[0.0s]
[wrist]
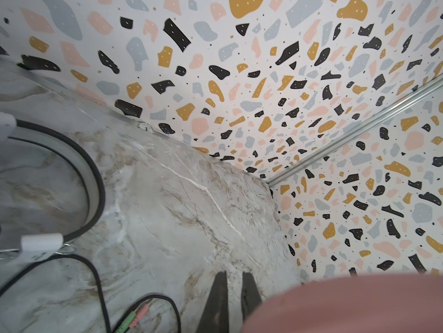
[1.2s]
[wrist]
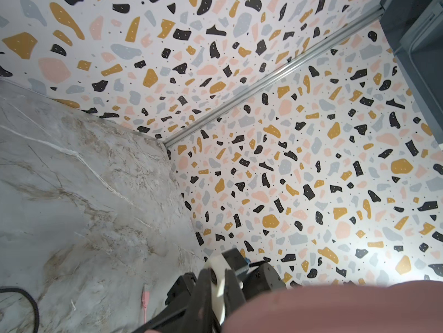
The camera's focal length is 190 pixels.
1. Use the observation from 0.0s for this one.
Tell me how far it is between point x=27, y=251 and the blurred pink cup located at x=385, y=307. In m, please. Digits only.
0.289
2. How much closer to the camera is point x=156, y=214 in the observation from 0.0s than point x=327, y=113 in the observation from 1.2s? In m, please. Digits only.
0.350
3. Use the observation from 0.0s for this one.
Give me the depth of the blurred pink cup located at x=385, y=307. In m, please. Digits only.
0.041
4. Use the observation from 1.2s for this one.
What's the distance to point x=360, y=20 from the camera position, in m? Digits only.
0.693
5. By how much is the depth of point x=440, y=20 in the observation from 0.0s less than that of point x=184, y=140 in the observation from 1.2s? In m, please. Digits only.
0.444
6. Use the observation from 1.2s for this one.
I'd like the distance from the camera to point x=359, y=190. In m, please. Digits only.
0.702
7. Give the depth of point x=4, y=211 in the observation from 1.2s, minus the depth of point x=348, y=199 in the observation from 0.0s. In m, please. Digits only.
-0.427
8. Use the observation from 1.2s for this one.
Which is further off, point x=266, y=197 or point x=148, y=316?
point x=266, y=197
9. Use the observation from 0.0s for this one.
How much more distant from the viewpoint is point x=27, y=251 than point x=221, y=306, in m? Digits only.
0.138
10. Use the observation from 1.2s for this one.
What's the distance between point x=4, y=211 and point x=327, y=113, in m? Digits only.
0.918
